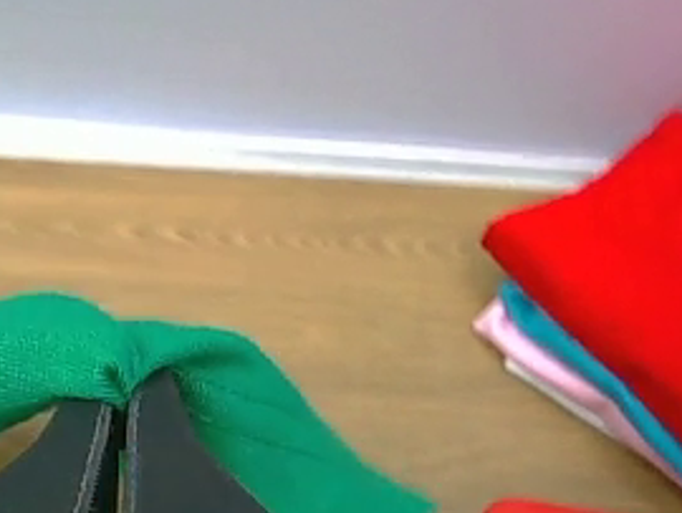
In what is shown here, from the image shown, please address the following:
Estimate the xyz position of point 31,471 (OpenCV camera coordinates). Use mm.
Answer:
(-31, 21, 96)

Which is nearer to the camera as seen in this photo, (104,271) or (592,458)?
(592,458)

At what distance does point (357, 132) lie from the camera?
0.773 meters

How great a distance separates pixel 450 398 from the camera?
0.668 m

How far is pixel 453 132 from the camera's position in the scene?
0.766m

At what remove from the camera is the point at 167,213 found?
742mm

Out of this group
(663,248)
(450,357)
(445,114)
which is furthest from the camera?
(445,114)

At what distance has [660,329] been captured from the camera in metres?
0.599

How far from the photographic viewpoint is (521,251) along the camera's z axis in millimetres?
646

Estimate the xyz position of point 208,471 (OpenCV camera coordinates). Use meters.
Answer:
(-0.013, 0.021, 0.098)

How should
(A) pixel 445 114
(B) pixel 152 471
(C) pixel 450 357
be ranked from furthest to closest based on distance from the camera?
(A) pixel 445 114
(C) pixel 450 357
(B) pixel 152 471

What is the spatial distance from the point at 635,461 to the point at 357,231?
9.37 inches

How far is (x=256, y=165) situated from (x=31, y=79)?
7.40 inches

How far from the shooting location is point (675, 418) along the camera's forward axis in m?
0.587

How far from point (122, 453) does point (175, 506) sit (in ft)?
0.081

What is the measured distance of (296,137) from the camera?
2.561ft

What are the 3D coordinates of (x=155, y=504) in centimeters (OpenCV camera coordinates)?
(-1.7, 2.2, 8.8)

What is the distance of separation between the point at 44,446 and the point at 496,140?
0.692 meters

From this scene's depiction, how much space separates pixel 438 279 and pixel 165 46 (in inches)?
10.06

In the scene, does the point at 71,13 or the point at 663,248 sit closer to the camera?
the point at 663,248

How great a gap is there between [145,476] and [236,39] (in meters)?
0.632

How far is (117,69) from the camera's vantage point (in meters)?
0.732

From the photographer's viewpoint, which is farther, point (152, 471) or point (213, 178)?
point (213, 178)
